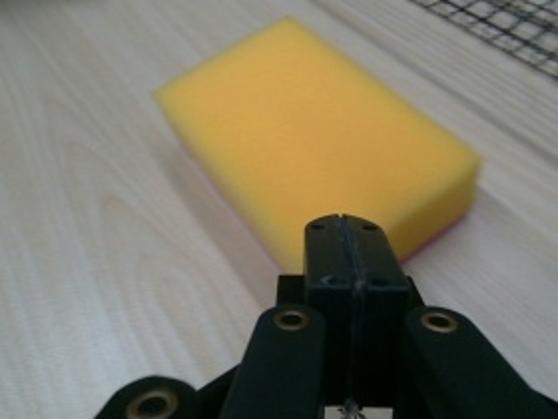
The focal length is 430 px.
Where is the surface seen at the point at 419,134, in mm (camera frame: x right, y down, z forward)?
(47, -25, 143)

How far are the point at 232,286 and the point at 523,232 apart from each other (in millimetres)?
104

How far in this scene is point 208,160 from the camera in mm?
156

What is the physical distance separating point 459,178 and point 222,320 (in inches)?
3.59

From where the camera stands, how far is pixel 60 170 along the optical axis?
8.00 inches

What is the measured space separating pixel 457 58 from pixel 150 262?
0.163 meters

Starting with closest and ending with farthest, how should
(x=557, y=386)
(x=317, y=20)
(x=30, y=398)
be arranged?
1. (x=557, y=386)
2. (x=30, y=398)
3. (x=317, y=20)

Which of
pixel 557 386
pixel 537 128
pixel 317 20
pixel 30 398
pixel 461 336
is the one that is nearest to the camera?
pixel 461 336

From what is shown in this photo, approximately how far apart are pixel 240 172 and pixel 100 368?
3.21 inches

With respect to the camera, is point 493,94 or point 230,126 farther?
point 493,94

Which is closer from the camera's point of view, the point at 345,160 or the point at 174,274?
the point at 345,160

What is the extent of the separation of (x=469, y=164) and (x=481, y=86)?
0.237 feet

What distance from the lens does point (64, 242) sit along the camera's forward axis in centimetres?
18.0

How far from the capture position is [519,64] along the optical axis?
0.623ft

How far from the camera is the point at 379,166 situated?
0.457 feet

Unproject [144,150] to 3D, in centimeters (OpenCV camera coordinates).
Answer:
(-6.1, -2.7, 20.1)

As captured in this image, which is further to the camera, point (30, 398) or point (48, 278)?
point (48, 278)

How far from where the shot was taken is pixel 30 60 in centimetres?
25.8

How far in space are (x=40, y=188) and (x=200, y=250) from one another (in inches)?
3.44

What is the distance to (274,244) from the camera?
0.121 m

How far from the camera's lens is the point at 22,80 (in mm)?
248

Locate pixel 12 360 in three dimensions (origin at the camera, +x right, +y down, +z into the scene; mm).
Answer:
(-94, 53, 155)

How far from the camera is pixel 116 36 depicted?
0.257 metres
